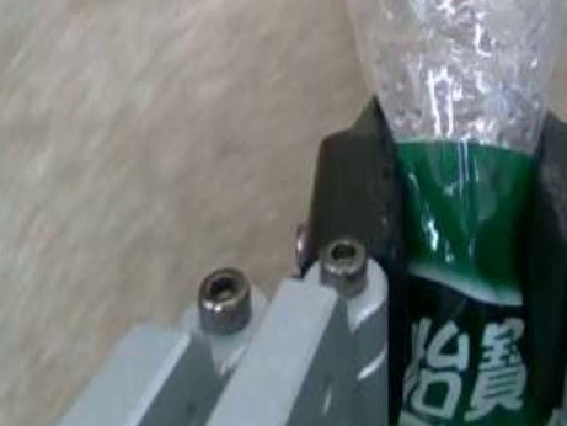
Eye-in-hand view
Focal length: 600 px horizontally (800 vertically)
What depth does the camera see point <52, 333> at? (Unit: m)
Roughly 0.291 m.
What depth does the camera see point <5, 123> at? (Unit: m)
Roughly 0.312 m.
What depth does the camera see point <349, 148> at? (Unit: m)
Roughly 0.111 m.
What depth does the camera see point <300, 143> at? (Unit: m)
Roughly 0.293 m.
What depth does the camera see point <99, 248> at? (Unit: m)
Roughly 0.295 m.
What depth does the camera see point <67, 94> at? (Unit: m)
Roughly 0.312 m.
